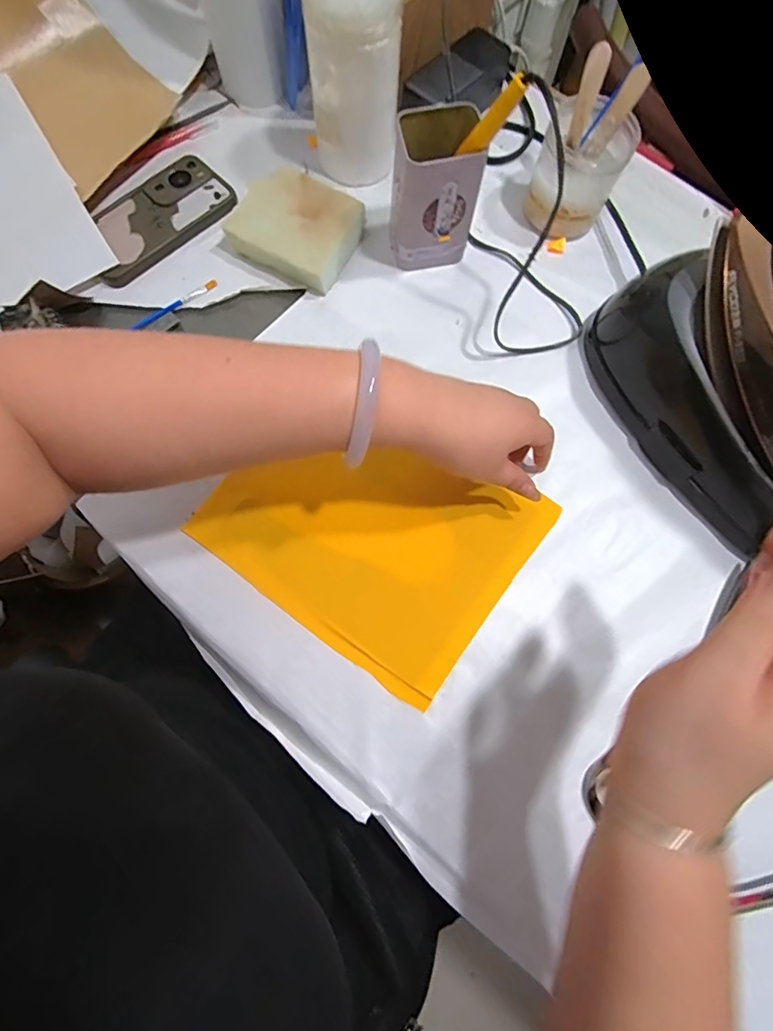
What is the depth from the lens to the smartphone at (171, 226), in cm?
48.6
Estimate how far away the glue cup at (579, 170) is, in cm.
47.6
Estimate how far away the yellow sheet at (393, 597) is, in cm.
41.1
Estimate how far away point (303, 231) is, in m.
0.461
